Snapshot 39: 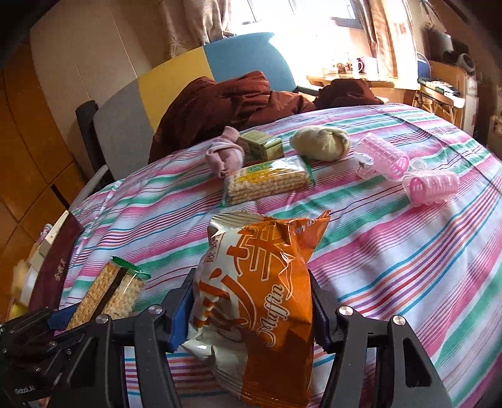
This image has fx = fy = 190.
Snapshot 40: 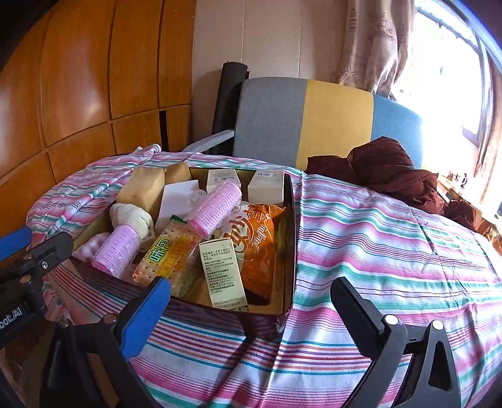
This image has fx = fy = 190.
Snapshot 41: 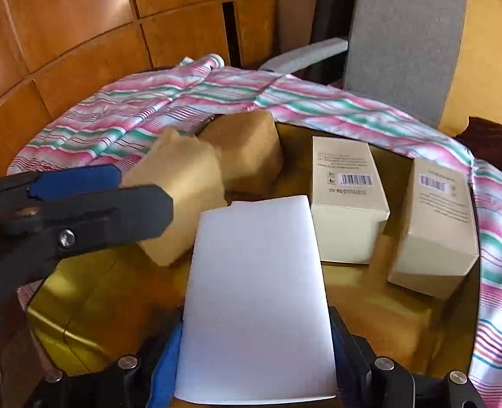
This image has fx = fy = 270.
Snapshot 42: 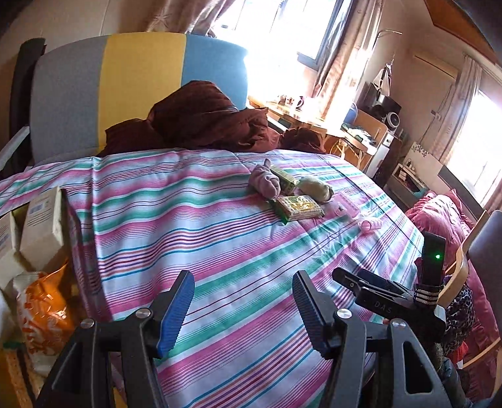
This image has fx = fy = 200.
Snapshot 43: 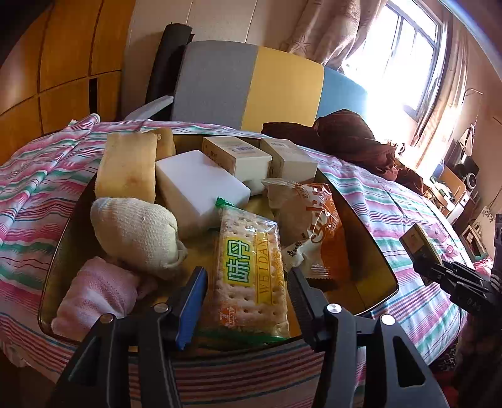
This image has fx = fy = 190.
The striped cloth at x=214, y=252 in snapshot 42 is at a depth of 24.0 cm.
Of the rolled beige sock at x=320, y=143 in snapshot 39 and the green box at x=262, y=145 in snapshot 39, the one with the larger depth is the green box.
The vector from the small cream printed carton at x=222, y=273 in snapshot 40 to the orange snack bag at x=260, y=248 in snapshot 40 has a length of 5.6 cm.
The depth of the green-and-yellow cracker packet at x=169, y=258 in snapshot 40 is 18.0 cm.
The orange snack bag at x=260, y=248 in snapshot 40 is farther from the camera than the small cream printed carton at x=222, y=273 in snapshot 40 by 4.2 cm.
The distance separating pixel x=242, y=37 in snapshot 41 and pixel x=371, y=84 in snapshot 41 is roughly 58.5 cm.
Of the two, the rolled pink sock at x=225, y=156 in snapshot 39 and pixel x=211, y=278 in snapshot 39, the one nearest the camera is pixel x=211, y=278 in snapshot 39.
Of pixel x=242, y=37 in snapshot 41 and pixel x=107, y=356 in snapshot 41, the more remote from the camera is pixel x=242, y=37 in snapshot 41.
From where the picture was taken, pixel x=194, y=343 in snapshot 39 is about 7.3 cm away.
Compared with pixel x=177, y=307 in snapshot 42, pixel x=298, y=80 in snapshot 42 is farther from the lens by 124.2 cm.
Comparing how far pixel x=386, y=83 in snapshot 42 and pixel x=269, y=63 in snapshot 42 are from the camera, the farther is pixel x=386, y=83 in snapshot 42.
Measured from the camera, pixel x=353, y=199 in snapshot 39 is 16.9 cm away.
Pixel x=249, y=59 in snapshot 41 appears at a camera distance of 110.8 cm.
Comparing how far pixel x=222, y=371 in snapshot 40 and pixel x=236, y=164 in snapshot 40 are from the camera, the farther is pixel x=236, y=164 in snapshot 40.
